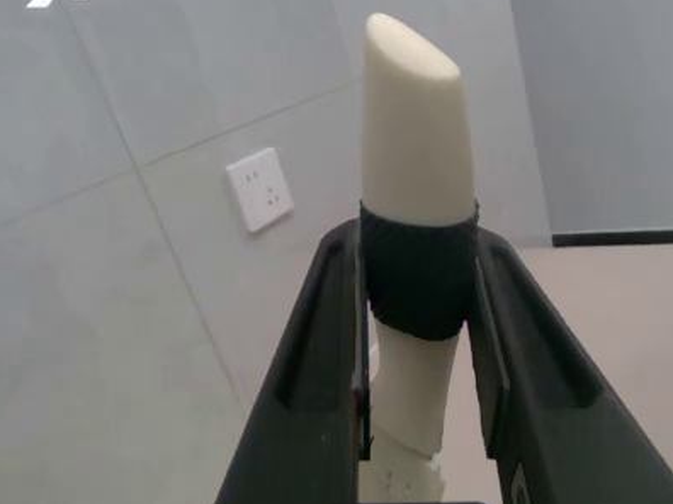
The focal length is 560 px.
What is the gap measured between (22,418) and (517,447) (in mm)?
488

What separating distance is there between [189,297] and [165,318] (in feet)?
0.112

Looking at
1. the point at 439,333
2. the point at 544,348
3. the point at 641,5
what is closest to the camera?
the point at 544,348

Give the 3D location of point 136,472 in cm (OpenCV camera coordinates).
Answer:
(-19.2, 21.3, 53.4)

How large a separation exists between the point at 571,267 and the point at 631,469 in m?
0.927

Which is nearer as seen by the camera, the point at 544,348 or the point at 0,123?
the point at 544,348

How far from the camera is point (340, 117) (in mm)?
808

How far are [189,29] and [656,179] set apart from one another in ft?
5.720

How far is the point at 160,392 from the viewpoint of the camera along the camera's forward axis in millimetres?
560

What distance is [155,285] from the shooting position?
55.8 centimetres

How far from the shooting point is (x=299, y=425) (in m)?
0.072

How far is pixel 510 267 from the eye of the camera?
100 mm

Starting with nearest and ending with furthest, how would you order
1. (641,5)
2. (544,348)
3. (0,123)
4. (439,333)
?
(544,348)
(439,333)
(0,123)
(641,5)

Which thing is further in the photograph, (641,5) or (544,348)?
(641,5)

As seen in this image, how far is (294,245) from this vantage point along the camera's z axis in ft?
2.348

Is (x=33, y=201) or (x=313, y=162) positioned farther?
(x=313, y=162)

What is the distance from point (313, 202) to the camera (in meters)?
0.748

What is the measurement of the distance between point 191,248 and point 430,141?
0.530 metres

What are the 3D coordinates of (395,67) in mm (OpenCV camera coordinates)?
(9, -29, 86)

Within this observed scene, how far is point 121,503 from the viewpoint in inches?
20.47

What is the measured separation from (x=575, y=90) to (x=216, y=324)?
5.303 feet

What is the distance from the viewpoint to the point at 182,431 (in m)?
0.578

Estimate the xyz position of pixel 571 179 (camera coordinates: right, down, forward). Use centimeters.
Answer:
(83.4, -25.8, 190.8)
